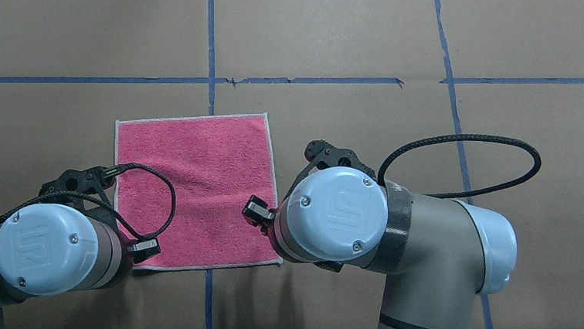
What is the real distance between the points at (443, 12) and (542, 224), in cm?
38.5
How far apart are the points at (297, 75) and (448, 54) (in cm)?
26.4
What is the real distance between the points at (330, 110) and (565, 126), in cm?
38.0
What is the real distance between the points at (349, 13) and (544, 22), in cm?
33.9
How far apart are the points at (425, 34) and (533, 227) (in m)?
0.356
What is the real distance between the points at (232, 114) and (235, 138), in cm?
4.1
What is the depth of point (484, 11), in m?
0.949
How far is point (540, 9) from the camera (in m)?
0.949
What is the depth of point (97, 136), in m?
0.858
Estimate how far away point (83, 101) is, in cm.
88.8
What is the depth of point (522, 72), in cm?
90.3
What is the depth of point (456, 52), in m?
0.927
